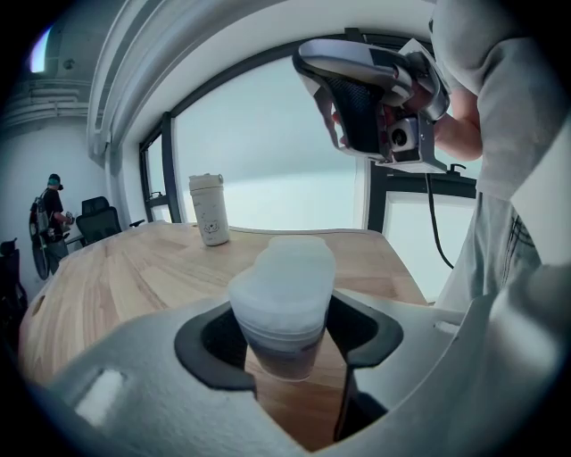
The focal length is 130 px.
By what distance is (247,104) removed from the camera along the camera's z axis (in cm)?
68.7

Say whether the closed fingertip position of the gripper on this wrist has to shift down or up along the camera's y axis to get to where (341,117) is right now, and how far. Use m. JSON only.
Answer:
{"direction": "up", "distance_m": 0.158}

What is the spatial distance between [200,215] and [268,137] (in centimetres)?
65.4

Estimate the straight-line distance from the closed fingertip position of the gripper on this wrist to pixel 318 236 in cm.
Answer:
26.7

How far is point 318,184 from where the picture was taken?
712 millimetres

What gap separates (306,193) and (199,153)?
940mm

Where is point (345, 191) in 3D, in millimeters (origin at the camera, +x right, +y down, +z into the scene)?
(310, -178, 678)

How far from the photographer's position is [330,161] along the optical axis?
25.82 inches

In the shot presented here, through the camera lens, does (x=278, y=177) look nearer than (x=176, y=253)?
No

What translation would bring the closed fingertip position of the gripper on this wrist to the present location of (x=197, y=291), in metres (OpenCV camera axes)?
(-0.150, 0.052, 0.066)

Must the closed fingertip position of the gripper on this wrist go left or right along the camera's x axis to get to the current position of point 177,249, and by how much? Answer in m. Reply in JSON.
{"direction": "left", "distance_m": 0.331}

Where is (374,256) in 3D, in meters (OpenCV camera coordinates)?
(0.174, 0.065, 0.241)

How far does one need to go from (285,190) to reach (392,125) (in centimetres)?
70.1

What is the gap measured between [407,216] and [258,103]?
110.0 cm

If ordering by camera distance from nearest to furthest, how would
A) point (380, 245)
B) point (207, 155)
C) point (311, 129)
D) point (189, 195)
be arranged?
point (380, 245)
point (311, 129)
point (207, 155)
point (189, 195)

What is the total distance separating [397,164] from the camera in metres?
0.12

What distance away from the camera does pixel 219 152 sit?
0.85m

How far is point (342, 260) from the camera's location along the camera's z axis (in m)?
0.24

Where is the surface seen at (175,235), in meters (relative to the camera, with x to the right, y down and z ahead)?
(-0.454, 0.043, 0.449)

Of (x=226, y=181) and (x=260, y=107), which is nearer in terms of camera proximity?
(x=260, y=107)

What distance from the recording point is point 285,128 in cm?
67.2

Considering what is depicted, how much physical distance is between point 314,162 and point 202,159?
893mm

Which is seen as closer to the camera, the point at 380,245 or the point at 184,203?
the point at 380,245

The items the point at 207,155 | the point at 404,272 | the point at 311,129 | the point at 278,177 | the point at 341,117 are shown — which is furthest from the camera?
the point at 207,155

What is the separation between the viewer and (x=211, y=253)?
30.1 cm

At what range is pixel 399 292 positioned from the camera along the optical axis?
0.477 ft

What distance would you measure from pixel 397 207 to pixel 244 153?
0.96 metres
